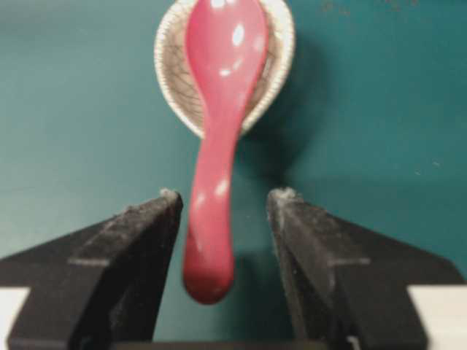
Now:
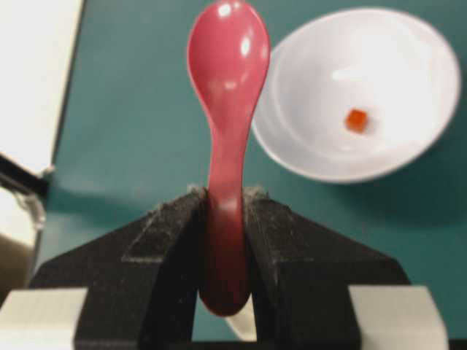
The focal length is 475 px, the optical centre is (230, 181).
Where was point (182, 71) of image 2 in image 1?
out of view
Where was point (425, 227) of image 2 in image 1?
out of view
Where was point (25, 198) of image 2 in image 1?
out of view
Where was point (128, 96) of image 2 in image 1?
out of view
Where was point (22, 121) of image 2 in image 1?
out of view
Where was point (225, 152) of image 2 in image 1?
moved
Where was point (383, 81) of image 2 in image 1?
out of view
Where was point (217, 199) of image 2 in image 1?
moved
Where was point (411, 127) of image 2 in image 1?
out of view
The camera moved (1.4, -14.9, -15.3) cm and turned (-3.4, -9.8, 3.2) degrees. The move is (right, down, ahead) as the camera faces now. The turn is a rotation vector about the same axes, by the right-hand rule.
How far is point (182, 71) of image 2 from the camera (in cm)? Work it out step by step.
Same point in image 1: out of view, so can't triangulate
Depth by eye ≈ 51.4 cm
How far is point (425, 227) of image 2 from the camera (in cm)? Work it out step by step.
Same point in image 1: out of view, so can't triangulate
Depth by eye ≈ 35.8 cm
